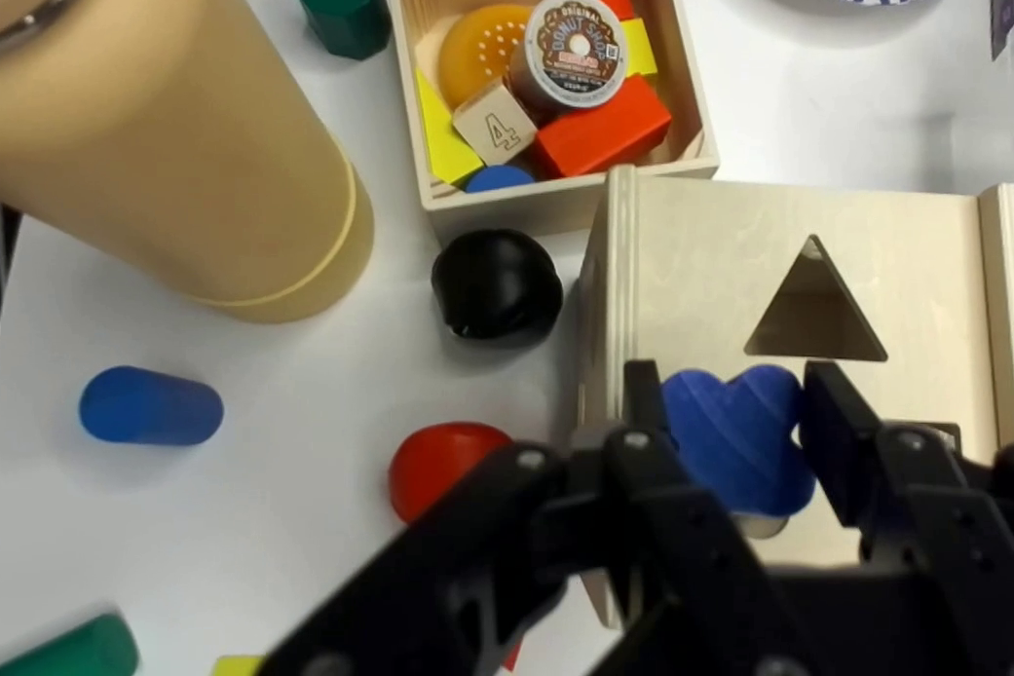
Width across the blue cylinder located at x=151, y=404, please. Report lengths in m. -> 0.029 m, roughly.
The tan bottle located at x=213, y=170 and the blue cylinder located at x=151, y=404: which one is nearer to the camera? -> Going with the tan bottle.
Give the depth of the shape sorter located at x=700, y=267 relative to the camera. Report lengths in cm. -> 23.1 cm, roughly.
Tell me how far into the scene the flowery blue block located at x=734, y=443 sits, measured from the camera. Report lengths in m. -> That's 0.167 m.
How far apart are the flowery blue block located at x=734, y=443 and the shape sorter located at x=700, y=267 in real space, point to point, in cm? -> Somewhere around 8.0 cm.
